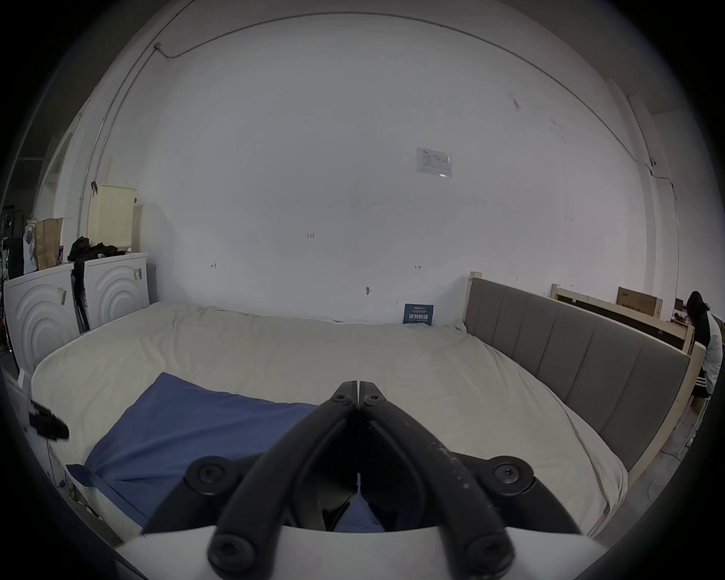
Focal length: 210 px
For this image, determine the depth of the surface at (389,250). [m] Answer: About 1.152 meters.
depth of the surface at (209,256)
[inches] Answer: Approximately 43.9 inches.
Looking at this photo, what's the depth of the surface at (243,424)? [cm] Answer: The camera is 36.1 centimeters from the surface at (243,424).
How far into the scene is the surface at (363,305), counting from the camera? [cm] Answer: About 120.0 centimeters from the camera.
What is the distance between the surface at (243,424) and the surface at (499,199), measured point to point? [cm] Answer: Approximately 161.5 centimeters.
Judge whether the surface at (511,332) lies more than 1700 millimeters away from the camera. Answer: No.
